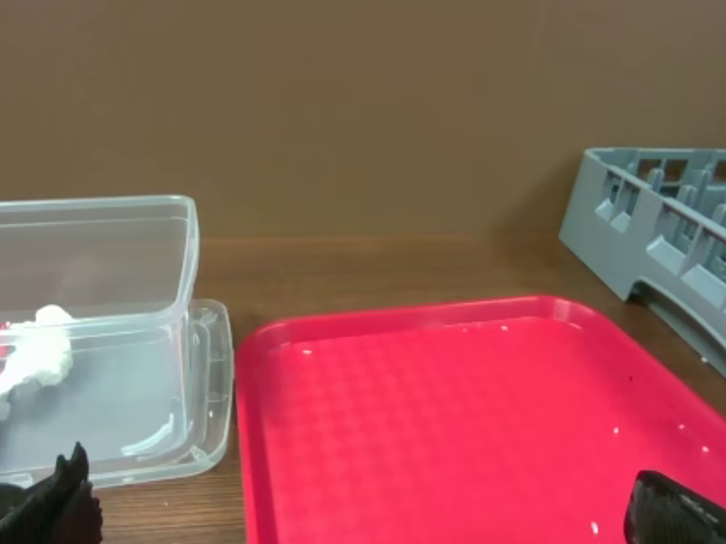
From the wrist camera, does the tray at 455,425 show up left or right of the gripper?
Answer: right
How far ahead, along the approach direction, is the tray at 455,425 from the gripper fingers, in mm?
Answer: 217 millimeters
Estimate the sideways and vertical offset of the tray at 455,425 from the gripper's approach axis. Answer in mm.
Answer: right 61 millimeters; down 155 millimeters
